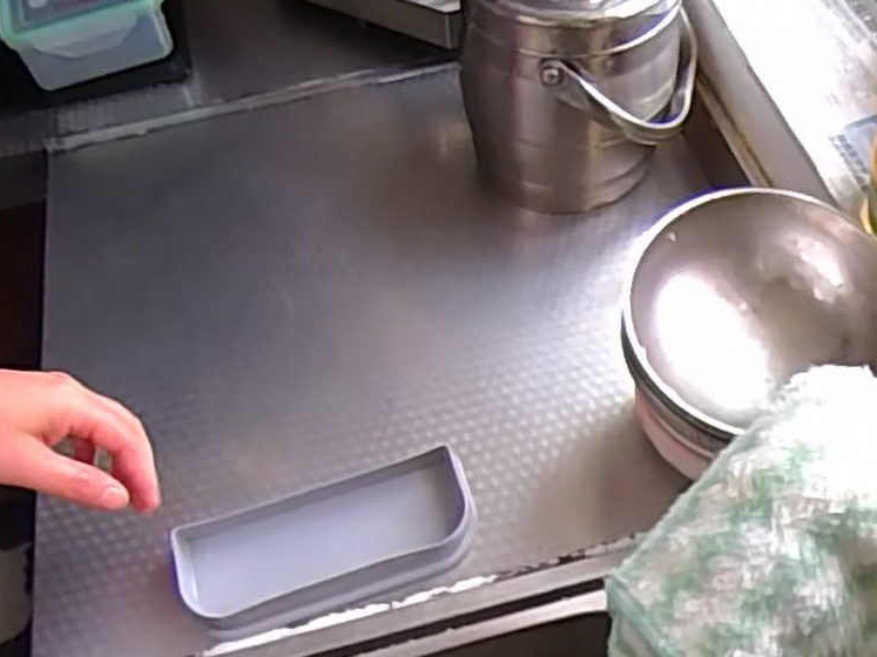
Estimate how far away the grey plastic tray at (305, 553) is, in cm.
57.1
